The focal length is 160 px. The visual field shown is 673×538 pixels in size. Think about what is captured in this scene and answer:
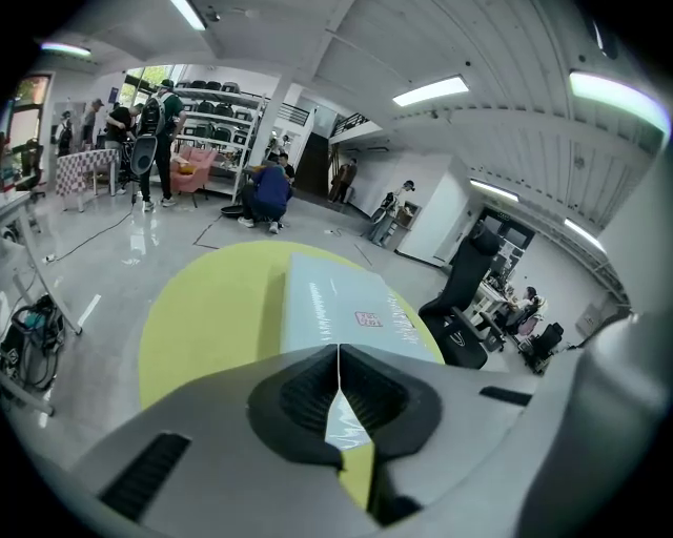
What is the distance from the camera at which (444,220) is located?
11.814 ft

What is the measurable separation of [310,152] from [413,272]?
595.1 cm

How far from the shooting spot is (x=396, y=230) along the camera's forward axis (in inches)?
145.83

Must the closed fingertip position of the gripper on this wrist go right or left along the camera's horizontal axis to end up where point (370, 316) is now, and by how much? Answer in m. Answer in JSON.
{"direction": "right", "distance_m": 0.050}

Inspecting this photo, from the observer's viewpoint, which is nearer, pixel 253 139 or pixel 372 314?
pixel 372 314

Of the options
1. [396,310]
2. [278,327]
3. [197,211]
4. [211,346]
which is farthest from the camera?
[197,211]

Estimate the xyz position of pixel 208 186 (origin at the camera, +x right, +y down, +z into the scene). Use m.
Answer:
(-2.302, -1.483, 2.234)

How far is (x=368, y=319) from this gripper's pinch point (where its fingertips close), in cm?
14.8

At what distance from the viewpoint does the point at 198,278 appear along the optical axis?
0.226 meters

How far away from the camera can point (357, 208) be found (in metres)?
5.657

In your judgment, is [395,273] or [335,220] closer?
[395,273]

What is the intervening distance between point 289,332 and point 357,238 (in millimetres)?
3524

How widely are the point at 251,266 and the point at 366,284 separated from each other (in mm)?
252

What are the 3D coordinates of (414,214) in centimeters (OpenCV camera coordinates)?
(187.5, -126.4, 343.3)

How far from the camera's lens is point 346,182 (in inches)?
181.29

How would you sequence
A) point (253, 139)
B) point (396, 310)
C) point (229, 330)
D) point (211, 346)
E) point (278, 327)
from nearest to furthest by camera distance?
point (211, 346) → point (229, 330) → point (278, 327) → point (396, 310) → point (253, 139)

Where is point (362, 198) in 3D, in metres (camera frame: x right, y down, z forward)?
(0.960, -2.542, 5.429)

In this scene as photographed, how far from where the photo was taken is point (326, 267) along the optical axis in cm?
32.8

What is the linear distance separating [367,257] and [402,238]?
1.482m

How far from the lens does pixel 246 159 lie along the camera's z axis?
2.517m

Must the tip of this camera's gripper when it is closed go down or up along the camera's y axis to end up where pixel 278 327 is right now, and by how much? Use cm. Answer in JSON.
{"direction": "down", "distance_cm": 4.0}

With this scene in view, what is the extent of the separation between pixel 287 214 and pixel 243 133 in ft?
5.636

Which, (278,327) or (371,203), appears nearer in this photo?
(278,327)

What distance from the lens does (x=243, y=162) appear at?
2.227m

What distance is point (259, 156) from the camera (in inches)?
100.24

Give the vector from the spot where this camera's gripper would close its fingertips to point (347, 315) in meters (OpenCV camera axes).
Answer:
(0.010, 0.020, 0.127)

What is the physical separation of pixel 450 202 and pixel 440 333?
4000 millimetres
